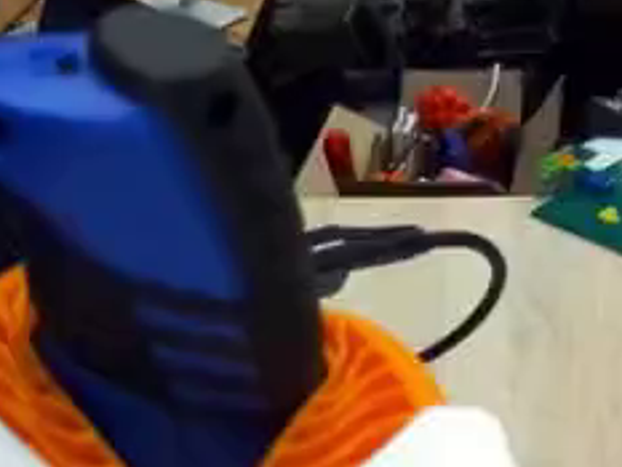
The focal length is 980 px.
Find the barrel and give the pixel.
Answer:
(158, 244)

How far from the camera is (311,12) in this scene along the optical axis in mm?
2822

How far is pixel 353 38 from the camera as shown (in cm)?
281.3

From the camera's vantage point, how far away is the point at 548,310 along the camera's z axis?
79.0cm

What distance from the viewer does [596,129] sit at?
117.7cm

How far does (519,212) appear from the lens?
915 millimetres

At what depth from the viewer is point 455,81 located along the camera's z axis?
4.458 feet

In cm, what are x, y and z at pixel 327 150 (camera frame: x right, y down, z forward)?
(1.5, -9.3, 111.2)

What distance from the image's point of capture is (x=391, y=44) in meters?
2.90

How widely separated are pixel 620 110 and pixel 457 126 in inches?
7.18

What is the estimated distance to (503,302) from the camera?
0.80 meters

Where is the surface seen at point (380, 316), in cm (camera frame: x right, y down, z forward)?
(5.3, 6.6, 79.3)
